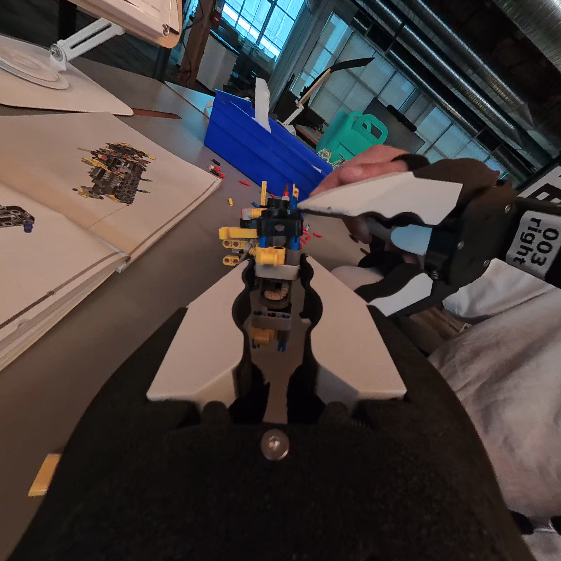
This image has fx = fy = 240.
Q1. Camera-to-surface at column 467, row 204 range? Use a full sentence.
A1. The camera sees the surface at column 467, row 204 at a depth of 14.8 cm.

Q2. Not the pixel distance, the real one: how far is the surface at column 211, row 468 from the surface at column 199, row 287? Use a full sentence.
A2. Measured point to point, the surface at column 211, row 468 and the surface at column 199, row 287 are 20.6 cm apart.

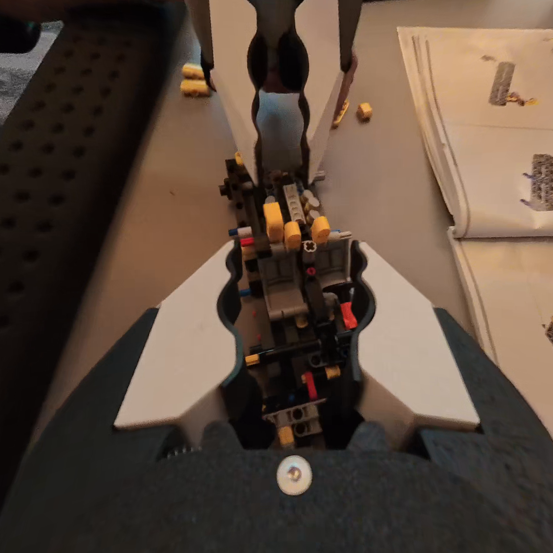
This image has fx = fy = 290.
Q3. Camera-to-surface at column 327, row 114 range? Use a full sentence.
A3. The camera sees the surface at column 327, row 114 at a depth of 16.7 cm.

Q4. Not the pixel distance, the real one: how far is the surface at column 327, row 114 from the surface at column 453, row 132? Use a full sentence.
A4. Measured point to point, the surface at column 327, row 114 and the surface at column 453, row 132 are 15.6 cm apart.

